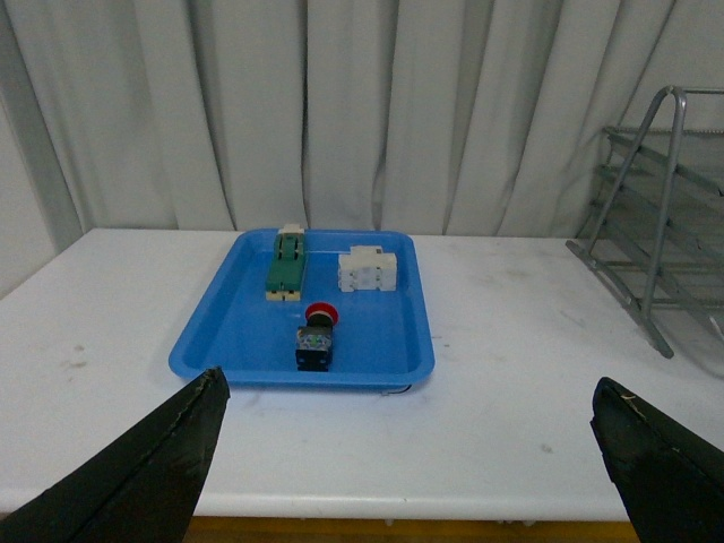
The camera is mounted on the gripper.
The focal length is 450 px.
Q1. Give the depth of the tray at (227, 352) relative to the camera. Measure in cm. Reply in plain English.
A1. From the viewpoint of this photo, the tray at (227, 352) is 50.4 centimetres away.

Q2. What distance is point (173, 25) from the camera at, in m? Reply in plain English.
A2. Seen from the camera, point (173, 25) lies at a depth of 0.574 metres.

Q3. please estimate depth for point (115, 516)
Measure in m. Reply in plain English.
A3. The distance between the lens and point (115, 516) is 0.064 metres.

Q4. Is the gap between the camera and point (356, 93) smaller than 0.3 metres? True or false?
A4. False.

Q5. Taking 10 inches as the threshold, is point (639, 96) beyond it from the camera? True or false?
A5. True.

